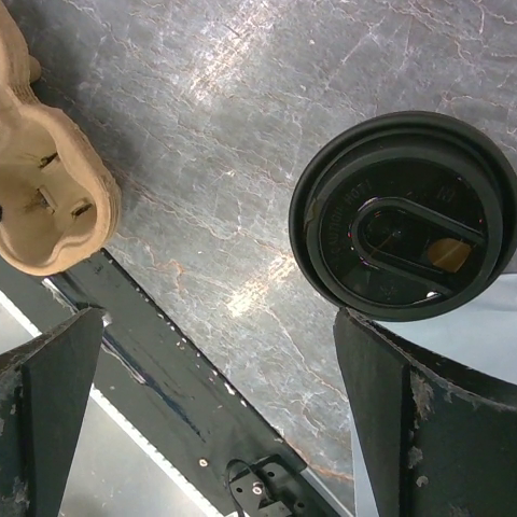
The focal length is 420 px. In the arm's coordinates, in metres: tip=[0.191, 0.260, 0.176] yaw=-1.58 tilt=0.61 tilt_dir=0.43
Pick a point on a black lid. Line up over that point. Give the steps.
Black lid: pixel (405, 210)
Spot straight below the gripper: (286, 218)
Offset right in the image ≈ 0.063 m
Offset up in the image ≈ 0.035 m
Image right, in the arm's axes = (cos(yaw), sin(yaw)) = (cos(-1.58), sin(-1.58)) = (-0.009, -1.000)
Image up, in the arm's axes = (-sin(yaw), cos(yaw)) = (1.000, -0.009)
Move = offset right × image right + offset up × image up = 0.063 × (-0.009, -1.000) + 0.035 × (1.000, -0.009) = (0.034, -0.063) m
Target = tip + move = (0.191, 0.260) + (0.034, -0.063) = (0.225, 0.197) m
Length of the move = √(0.034² + (-0.063)²) = 0.072 m
Lined up to begin with (within 0.02 m)? 0.072 ≥ 0.02, so no
